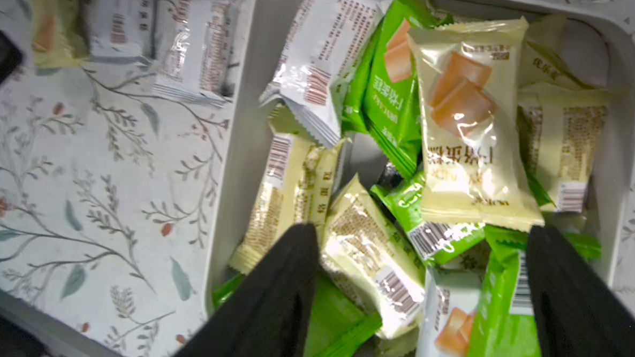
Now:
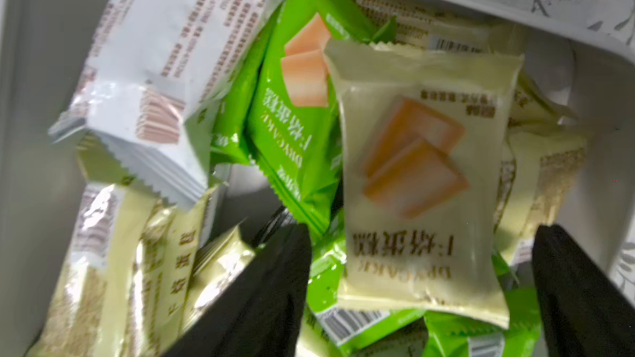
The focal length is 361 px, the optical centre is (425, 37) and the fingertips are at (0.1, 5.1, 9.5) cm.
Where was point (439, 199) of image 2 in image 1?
[479, 120]
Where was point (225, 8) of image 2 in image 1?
[352, 19]
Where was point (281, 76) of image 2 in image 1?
[384, 65]
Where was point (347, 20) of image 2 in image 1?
[422, 17]
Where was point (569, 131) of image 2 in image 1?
[592, 92]
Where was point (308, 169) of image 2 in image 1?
[401, 123]
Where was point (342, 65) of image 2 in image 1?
[417, 39]
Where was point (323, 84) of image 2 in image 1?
[409, 63]
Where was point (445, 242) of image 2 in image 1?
[487, 153]
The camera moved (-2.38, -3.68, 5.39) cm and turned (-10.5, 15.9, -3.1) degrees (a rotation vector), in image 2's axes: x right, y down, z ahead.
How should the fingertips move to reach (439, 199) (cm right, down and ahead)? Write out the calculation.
Match in image 1: (479, 120)
Lens distortion: small
Corrected for the turn = (479, 120) rotated by (10.5, -15.9, 3.1) degrees = (375, 52)
Disparity in y = 52 - 199 = -147 px
Pixels from centre = 52 - 37 = 15 px
Depth = (focal length * move down - pixels from centre * move ahead) / disparity = (361 * (-3.68) - 15 * 5.39) / (-147) = (-1328.48 - 80.85) / (-147) = -1409.33 / (-147) = 9.6 cm
Right of the camera ~ 0.4 cm
Down from the camera ~ 4.0 cm
Offset = (right, down, depth) - fingertips = (0.4, 4.0, 9.6) - (0.1, 5.1, 9.5) = (0.3, -1.1, 0.1) cm
Would the fingertips close on that exact spot? maybe
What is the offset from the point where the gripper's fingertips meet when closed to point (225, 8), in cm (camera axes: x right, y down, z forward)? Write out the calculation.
Match in image 1: (352, 19)
Lens distortion: small
Corrected for the turn = (352, 19) rotated by (10.5, -15.9, 3.1) degrees = (237, -62)
Disparity in y = -62 - 8 = -70 px
Pixels from centre = -62 - 37 = -99 px
Depth = (focal length * move down - pixels from centre * move ahead) / disparity = (361 * (-3.68) - (-99) * 5.39) / (-70) = (-1328.48 - (-533.61)) / (-70) = -794.87 / (-70) = 11.4 cm
Right of the camera = (x - centre x) * depth / focal length = (225 - 425) * 11.4 / 361 = -6.3 cm
Down from the camera = (y - centre y) * depth / focal length = (8 - 37) * 11.4 / 361 = -0.9 cm
Offset = (right, down, depth) - fingertips = (-6.3, -0.9, 11.4) - (0.1, 5.1, 9.5) = (-6.4, -6.0, 1.9) cm
Would the fingertips close on that exact spot? no
